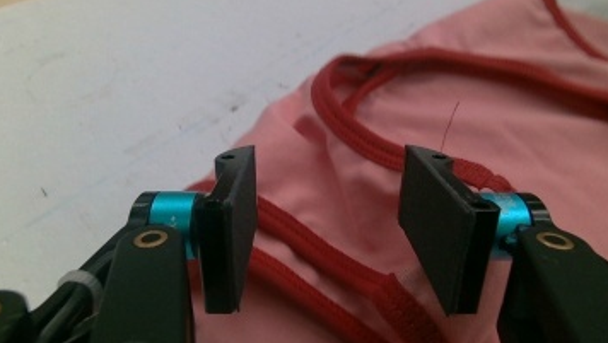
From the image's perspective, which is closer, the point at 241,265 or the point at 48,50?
the point at 241,265

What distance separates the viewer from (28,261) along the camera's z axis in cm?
13.7

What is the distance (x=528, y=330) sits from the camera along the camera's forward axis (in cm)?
6.7

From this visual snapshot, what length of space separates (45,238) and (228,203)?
0.11m

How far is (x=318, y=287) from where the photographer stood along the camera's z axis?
0.396 feet

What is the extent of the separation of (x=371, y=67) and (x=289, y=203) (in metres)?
0.10

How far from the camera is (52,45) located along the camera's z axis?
9.23 inches

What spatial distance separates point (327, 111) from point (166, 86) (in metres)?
0.10

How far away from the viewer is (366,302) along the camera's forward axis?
0.365 feet

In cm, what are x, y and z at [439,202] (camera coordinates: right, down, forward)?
(3.2, 0.7, 8.7)

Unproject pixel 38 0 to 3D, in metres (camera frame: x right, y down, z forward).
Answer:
(-0.200, -0.129, 0.274)

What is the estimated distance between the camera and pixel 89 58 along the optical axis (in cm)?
22.6

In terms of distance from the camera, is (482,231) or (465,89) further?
(465,89)

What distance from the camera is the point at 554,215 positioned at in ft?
0.52

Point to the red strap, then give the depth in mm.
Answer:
[320,267], 126 mm

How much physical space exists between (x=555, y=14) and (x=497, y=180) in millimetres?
142

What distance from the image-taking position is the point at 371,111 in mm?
198

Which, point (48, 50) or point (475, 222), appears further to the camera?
point (48, 50)
